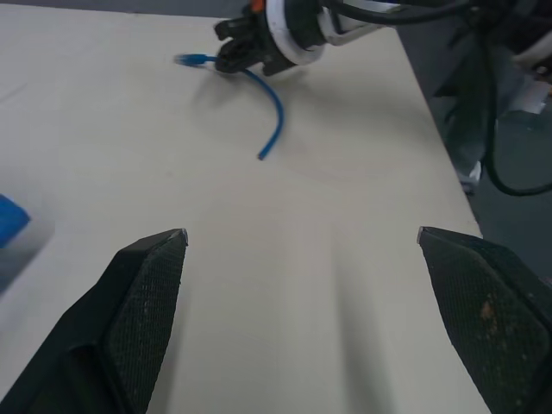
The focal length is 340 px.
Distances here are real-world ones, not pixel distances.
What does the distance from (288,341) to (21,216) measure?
0.527 feet

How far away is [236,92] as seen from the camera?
1.100ft

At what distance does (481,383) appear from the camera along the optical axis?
71 millimetres

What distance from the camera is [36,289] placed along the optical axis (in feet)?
0.575

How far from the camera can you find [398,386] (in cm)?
15.5

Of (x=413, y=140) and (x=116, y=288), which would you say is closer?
(x=116, y=288)

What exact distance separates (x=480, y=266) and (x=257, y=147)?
22.7cm

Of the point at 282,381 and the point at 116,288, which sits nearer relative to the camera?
the point at 116,288

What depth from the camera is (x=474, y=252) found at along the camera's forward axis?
75 millimetres

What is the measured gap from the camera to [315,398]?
0.151m

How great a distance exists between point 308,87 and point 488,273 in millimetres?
317

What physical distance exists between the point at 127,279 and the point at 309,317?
128 millimetres

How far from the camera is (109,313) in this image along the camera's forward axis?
6.0cm

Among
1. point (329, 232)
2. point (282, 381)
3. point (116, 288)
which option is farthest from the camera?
point (329, 232)

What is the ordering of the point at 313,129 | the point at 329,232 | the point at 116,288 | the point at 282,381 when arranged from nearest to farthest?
the point at 116,288 < the point at 282,381 < the point at 329,232 < the point at 313,129

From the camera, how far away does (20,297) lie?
0.172 metres

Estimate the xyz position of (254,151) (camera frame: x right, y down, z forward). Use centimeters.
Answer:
(-1.8, -4.6, 27.7)

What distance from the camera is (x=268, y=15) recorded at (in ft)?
0.882

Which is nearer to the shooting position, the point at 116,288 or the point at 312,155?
the point at 116,288

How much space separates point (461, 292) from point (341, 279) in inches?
4.70

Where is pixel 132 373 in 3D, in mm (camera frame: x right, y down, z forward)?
(-27, 31, 64)

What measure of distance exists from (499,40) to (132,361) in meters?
0.295

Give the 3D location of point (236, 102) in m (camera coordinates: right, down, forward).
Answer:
(-0.037, -0.101, 0.324)
